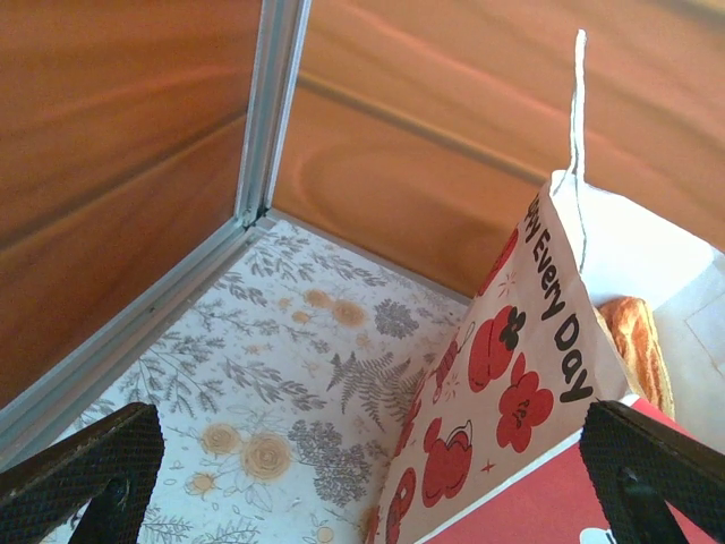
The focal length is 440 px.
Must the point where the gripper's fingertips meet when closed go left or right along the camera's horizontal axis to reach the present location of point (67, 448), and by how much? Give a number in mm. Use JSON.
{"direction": "left", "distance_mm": 50}

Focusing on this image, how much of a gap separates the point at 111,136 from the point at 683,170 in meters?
0.563

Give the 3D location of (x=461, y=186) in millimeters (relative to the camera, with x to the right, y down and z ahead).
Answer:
(125, -107, 561)

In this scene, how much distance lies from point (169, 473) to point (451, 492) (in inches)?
8.77

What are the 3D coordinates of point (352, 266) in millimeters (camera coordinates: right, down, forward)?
(-14, -5, 587)

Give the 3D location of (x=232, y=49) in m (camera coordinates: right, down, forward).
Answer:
(-0.137, -0.233, 0.462)

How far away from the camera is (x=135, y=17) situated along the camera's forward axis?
1.068ft

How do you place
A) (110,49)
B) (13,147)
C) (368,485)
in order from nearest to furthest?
(13,147) < (110,49) < (368,485)

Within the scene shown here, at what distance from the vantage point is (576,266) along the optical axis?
21.0 cm

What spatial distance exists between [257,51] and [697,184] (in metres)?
0.513

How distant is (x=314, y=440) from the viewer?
39.3cm

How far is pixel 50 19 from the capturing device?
267mm

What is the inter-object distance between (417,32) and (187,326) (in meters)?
0.397

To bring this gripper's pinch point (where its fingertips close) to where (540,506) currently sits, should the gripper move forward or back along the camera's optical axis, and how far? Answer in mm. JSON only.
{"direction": "forward", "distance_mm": 100}

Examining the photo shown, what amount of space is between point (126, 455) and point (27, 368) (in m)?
0.385

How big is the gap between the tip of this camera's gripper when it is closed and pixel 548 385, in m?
0.131

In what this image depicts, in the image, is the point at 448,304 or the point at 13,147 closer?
the point at 13,147

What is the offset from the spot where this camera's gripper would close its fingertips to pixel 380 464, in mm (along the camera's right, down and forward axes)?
(13, 140, 299)

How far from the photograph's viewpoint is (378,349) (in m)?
0.495

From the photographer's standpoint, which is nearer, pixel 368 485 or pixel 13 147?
pixel 13 147

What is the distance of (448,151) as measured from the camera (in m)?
0.543

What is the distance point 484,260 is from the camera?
0.607 m

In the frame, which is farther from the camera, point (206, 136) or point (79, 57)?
point (206, 136)

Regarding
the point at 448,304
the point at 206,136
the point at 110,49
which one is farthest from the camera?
the point at 448,304

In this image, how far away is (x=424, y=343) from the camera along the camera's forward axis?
1.712 ft

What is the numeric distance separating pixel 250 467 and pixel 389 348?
199 millimetres

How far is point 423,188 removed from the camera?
580mm
